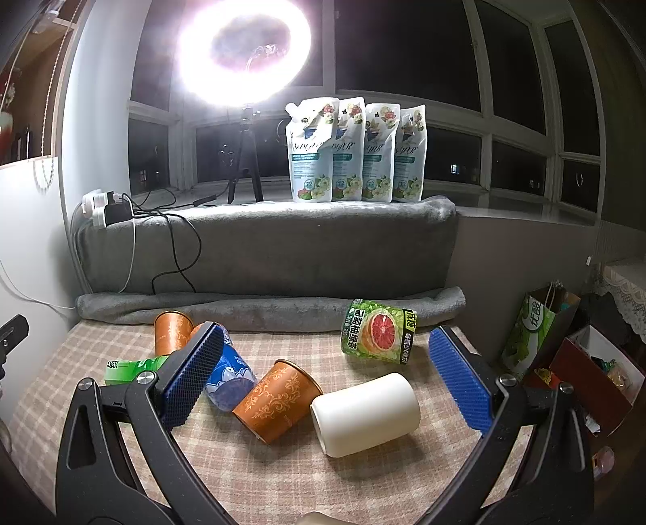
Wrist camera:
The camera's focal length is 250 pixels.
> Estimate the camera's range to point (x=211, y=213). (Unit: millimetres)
approx. 391 mm
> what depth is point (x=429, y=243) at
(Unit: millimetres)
approx. 420 mm
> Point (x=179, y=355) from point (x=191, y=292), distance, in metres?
approx. 0.396 m
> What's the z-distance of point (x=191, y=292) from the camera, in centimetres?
approx. 42.1 cm
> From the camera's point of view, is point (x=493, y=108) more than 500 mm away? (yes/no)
yes
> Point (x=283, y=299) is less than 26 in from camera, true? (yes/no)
yes
